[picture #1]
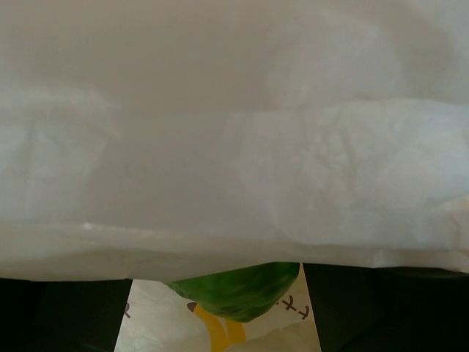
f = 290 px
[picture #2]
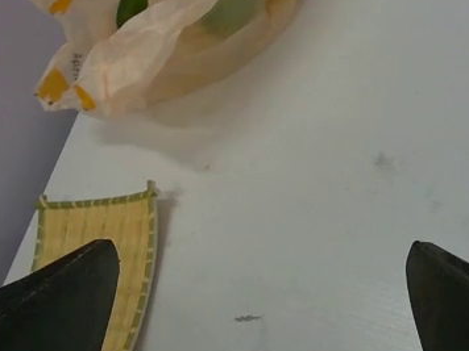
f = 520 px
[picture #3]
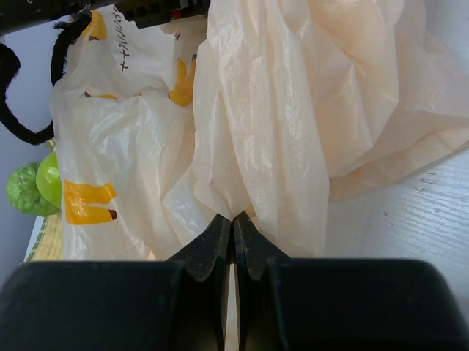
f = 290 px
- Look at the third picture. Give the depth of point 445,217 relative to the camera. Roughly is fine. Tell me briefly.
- Roughly 0.14 metres.
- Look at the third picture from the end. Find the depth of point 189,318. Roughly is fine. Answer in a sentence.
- The depth is 0.18 metres.
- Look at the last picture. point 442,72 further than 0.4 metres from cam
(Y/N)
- N
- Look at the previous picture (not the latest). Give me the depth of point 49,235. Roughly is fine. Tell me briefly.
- Somewhere near 0.64 metres.
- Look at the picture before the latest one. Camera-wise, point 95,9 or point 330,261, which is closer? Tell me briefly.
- Going with point 330,261.
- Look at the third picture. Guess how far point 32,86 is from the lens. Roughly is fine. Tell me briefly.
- About 0.53 metres.
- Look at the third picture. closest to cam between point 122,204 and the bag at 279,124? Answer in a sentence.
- It's the bag at 279,124.
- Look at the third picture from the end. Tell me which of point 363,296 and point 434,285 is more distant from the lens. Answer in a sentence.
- Point 363,296 is the more distant one.
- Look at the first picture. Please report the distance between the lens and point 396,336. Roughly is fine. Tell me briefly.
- Close to 0.06 metres.
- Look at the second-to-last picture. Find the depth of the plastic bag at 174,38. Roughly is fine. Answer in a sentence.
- The plastic bag at 174,38 sits about 0.44 metres away.
